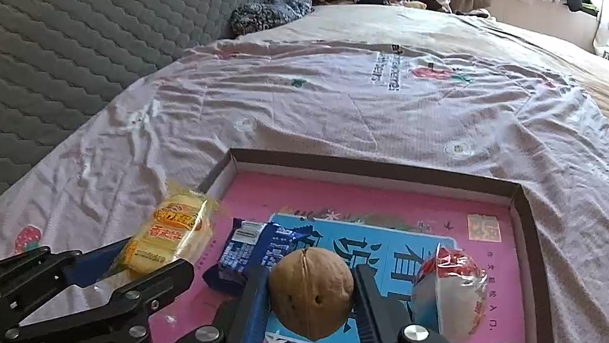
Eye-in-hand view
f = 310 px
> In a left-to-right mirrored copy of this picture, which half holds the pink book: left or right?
left
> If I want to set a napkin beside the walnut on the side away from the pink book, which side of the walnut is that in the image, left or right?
left
